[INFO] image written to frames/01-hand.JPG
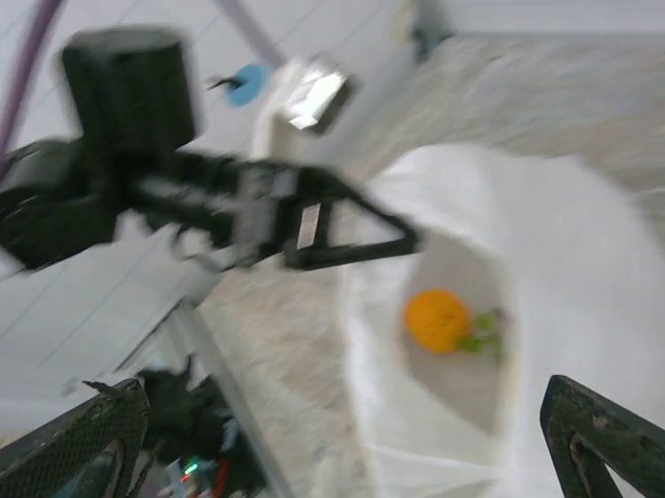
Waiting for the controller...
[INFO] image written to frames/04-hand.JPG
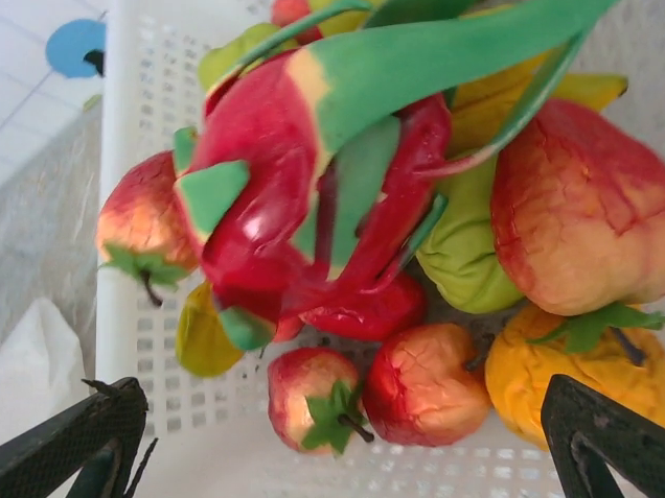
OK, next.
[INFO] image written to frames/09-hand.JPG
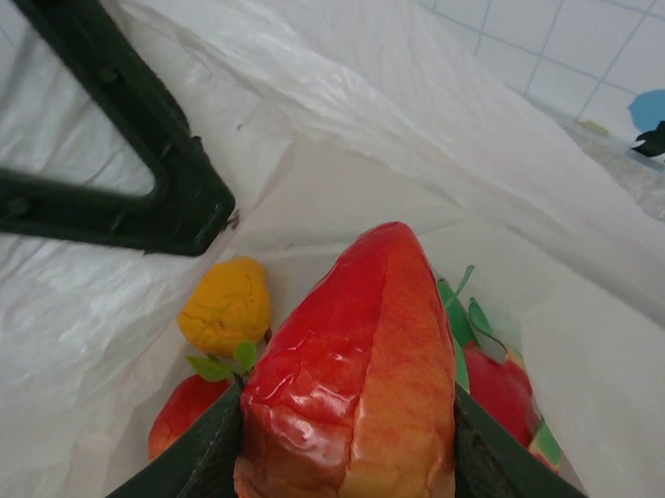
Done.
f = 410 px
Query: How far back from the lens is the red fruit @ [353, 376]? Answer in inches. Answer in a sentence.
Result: The red fruit @ [353, 376] has a depth from the camera of 3.0 in.
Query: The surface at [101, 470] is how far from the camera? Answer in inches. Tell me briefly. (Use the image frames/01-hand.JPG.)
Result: The camera depth at the surface at [101, 470] is 3.2 in.
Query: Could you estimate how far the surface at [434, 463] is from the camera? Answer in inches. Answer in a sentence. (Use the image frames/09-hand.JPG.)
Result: The range from the camera to the surface at [434, 463] is 2.9 in.
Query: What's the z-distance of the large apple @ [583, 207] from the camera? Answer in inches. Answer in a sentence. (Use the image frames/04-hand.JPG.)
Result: The large apple @ [583, 207] appears at a camera distance of 4.4 in.
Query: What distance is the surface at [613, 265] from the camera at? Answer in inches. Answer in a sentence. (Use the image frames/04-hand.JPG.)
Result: By my estimate, the surface at [613, 265] is 4.3 in from the camera.
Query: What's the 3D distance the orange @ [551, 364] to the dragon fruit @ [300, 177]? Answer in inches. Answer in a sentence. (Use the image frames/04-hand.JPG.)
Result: The distance separating the orange @ [551, 364] and the dragon fruit @ [300, 177] is roughly 4.1 in.
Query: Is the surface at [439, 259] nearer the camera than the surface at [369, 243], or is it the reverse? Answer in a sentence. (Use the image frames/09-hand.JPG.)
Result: Measured from the camera, the closer of the surface at [439, 259] and the surface at [369, 243] is the surface at [369, 243].
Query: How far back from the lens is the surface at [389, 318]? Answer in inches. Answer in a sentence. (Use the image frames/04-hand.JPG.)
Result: The picture puts the surface at [389, 318] at a depth of 7.9 in.
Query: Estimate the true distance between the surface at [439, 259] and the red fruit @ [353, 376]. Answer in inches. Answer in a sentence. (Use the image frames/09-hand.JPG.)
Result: A straight line from the surface at [439, 259] to the red fruit @ [353, 376] would be 11.4 in long.
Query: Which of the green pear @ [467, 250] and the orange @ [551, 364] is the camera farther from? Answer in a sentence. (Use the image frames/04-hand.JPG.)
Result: Between the green pear @ [467, 250] and the orange @ [551, 364], the object deeper in the scene is the green pear.
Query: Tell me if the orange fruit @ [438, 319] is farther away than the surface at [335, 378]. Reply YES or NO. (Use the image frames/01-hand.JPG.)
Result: NO
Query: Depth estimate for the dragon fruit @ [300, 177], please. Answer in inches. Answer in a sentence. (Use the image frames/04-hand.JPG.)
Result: The dragon fruit @ [300, 177] lies at roughly 4.5 in from the camera.
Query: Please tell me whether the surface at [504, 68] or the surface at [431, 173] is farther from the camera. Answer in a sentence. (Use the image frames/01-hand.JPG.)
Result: Of the surface at [504, 68] and the surface at [431, 173], the more remote from the camera is the surface at [504, 68].
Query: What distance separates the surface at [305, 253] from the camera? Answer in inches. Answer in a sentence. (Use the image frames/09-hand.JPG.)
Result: Looking through the camera, the surface at [305, 253] is about 14.2 in away.
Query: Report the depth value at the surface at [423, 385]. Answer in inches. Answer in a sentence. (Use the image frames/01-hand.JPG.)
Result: From the lens, the surface at [423, 385] is about 17.1 in away.
